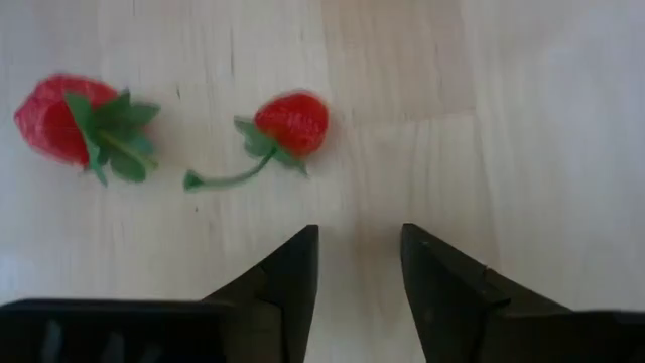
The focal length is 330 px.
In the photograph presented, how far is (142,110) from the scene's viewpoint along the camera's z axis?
11.7 centimetres

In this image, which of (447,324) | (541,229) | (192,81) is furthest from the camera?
(192,81)

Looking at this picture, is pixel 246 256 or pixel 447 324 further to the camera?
pixel 246 256

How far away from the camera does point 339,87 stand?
0.114m

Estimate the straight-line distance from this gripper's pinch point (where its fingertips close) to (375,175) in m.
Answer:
0.023

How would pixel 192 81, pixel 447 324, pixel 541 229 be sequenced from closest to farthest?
pixel 447 324, pixel 541 229, pixel 192 81

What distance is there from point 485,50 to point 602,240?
6.9 centimetres

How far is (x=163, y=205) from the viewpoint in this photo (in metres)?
0.122

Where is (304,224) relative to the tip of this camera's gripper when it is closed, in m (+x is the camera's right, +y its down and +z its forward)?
(-0.017, -0.005, 0.003)

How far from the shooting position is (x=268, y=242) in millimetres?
114

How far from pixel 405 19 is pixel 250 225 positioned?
90 mm

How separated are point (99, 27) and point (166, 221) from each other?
0.086 metres

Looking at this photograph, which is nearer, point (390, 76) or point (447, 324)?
point (447, 324)

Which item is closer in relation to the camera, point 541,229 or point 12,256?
point 541,229

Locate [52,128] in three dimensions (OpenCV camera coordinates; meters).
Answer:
(-0.087, -0.018, 0.103)

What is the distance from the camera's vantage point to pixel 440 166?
106 millimetres

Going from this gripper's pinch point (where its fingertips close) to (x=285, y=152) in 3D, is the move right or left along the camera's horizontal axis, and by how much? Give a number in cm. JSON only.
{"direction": "left", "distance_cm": 2.2}

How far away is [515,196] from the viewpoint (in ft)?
0.334

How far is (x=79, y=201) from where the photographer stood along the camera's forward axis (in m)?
0.128

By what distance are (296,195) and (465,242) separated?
0.057m

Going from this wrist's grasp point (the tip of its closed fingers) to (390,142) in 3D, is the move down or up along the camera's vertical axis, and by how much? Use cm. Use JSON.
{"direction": "up", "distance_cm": 3.3}

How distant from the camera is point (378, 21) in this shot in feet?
0.372

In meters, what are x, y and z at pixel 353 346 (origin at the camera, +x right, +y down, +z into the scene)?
(0.009, 0.053, 0.106)

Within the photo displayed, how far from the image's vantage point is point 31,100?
0.336 feet

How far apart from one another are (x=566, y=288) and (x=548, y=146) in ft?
0.142

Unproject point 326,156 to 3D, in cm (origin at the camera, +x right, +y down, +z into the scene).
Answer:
(0.0, -1.0, 11.3)

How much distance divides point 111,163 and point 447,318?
4.62 inches
